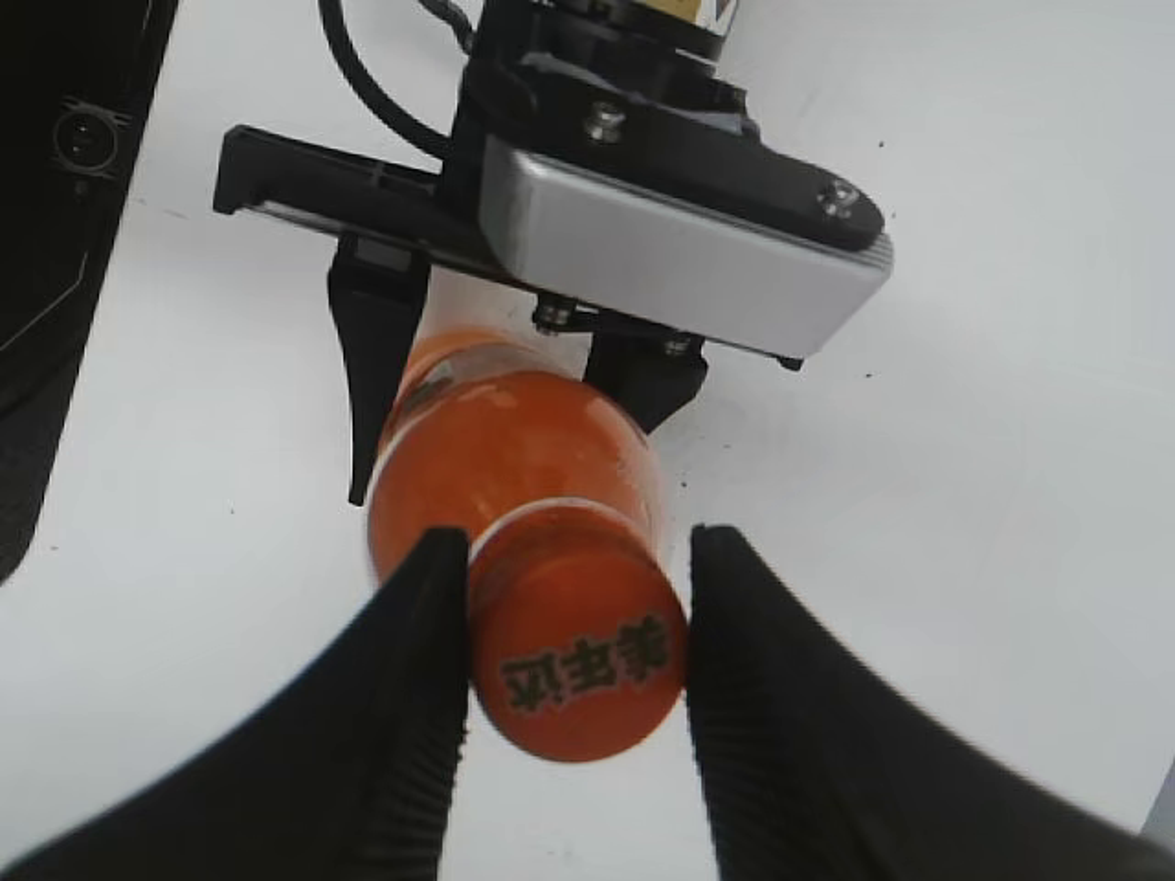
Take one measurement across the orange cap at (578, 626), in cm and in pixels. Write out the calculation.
Actual size ≈ 3.4 cm
Endpoints: (578, 507), (578, 760)
Size in the image = 760 − 507 = 253 px
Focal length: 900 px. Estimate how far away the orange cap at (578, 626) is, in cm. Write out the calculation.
Depth = focal length × actual size ÷ size in the image = 900 × 3.4 ÷ 253 = 12.1 cm
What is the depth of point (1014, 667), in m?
0.439
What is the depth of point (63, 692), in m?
0.332
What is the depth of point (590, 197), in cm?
15.2
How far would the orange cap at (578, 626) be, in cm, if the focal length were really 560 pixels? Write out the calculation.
Depth = focal length × actual size ÷ size in the image = 560 × 3.4 ÷ 253 = 7.5 cm
